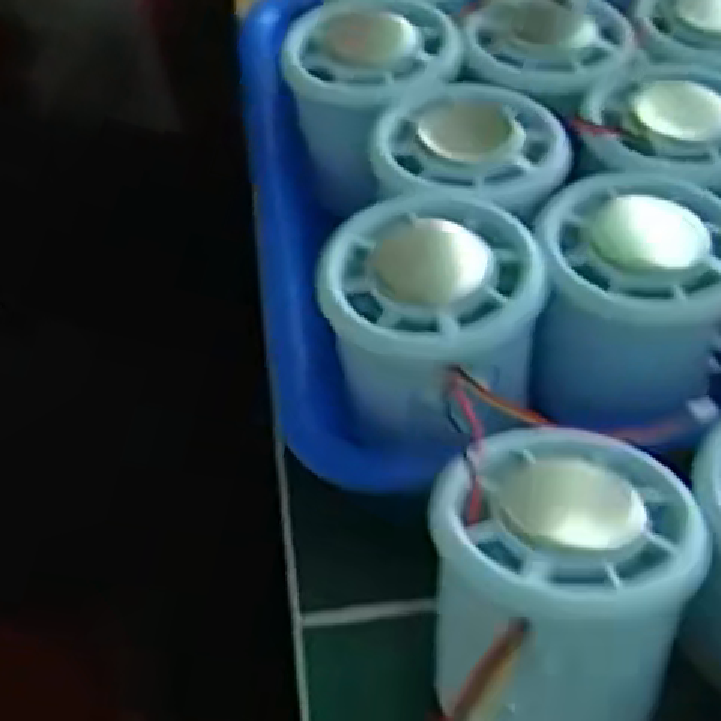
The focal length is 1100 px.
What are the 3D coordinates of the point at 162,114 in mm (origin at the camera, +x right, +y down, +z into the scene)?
(-179, -223, 1017)

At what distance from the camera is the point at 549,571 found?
21.4 centimetres

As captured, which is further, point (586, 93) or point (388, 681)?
point (586, 93)

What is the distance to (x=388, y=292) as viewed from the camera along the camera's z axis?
0.273m

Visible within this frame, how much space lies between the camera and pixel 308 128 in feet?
1.154

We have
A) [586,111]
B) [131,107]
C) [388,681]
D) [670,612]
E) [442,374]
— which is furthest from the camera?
[131,107]

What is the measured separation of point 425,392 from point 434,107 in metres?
0.104

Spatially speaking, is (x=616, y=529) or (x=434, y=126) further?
(x=434, y=126)

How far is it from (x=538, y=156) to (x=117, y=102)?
775 millimetres

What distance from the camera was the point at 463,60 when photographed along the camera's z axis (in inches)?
13.44

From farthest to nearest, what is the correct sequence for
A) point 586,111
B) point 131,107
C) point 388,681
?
1. point 131,107
2. point 586,111
3. point 388,681

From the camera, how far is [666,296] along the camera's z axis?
0.269 meters

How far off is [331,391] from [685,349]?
3.66 inches

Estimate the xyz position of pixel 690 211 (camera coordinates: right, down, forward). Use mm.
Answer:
(88, -40, 292)

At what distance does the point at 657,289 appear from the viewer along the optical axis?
271 mm

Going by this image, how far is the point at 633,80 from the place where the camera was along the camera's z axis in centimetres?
33.4

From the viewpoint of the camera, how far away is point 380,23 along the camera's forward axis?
0.351m

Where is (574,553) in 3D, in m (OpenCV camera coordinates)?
(0.043, 0.038, 0.217)

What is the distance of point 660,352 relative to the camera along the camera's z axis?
0.925 feet

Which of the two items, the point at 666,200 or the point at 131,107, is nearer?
the point at 666,200

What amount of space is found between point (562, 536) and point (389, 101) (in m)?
0.160

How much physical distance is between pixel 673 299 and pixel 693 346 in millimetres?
22

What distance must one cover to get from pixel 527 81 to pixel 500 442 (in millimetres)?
138
